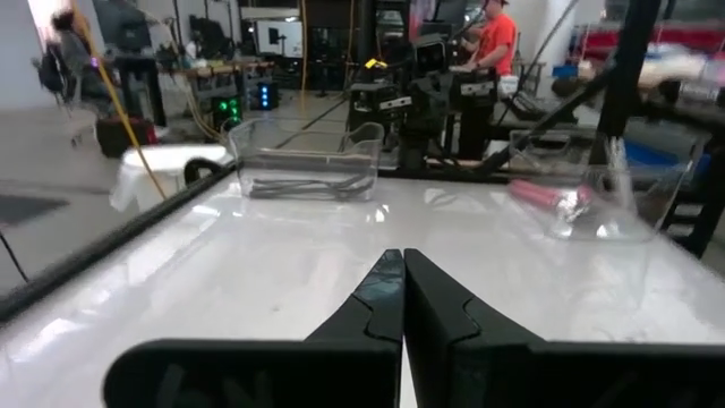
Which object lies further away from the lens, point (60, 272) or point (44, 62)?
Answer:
point (44, 62)
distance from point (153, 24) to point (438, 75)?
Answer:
about 13.7 feet
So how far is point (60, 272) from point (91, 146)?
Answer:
about 14.6 feet
